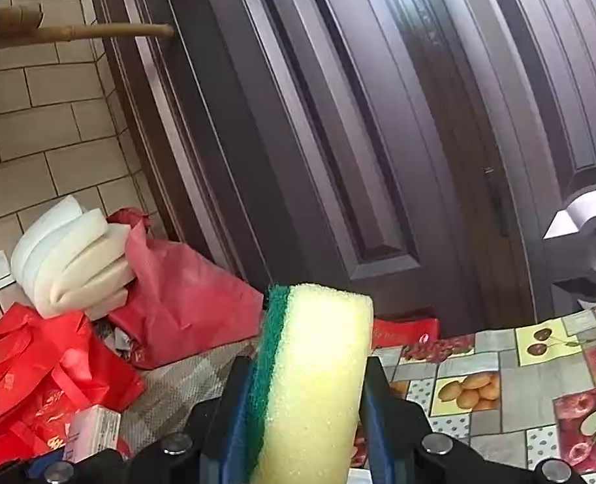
So how far away from us is point column 14, row 327 in this picture?
1. 26 inches
2. 42 inches
3. 70 inches
1
Give me the range from the camera to point column 573, row 123.
1. 29 inches
2. 55 inches
1
quick q: point column 70, row 287 under 15 inches from the cam?
1. No
2. Yes
1
